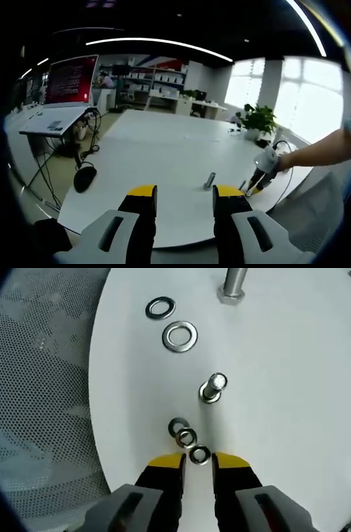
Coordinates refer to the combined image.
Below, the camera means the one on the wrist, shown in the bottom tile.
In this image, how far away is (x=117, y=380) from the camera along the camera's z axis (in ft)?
0.471

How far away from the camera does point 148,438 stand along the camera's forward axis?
135 mm

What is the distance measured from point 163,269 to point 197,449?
248 millimetres

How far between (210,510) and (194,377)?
0.148m

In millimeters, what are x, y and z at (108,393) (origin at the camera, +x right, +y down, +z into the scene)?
(-73, -6, 144)

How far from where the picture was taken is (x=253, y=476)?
69 mm

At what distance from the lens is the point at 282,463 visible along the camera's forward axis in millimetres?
114

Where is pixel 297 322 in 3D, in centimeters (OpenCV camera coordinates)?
(16.1, -10.3, 11.8)

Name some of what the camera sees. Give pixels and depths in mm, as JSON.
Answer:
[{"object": "larger stud", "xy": [235, 275], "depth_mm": 91}, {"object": "small threaded stud", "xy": [213, 388], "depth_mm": 74}, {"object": "white table", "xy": [290, 397], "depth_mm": 117}]

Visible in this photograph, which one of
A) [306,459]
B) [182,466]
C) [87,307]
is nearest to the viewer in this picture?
[182,466]

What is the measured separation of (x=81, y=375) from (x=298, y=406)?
277mm

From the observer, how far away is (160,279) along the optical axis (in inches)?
5.84

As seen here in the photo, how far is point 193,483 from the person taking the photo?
0.127 metres

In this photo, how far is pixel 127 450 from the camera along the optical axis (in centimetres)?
13.8

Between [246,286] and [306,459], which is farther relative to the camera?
[246,286]

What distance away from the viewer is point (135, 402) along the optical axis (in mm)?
139

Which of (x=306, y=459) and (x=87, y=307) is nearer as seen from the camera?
(x=306, y=459)

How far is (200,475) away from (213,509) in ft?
0.166
